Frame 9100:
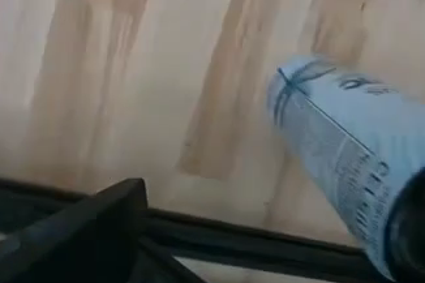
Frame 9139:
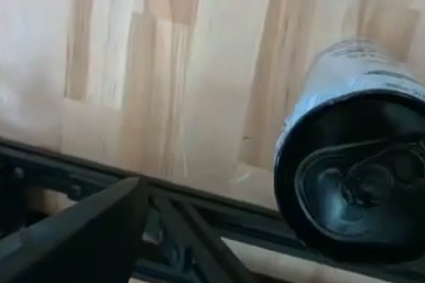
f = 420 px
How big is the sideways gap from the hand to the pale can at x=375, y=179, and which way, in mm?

I'd say 20 mm to the right.

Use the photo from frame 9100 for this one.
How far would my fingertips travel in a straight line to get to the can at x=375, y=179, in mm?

approx 35 mm

